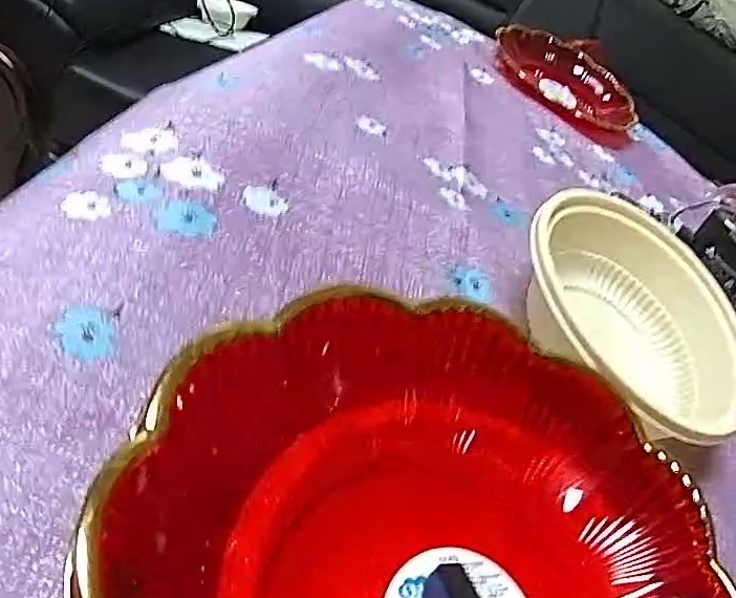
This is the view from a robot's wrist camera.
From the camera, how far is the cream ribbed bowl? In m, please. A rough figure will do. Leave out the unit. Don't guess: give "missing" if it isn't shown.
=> 0.36
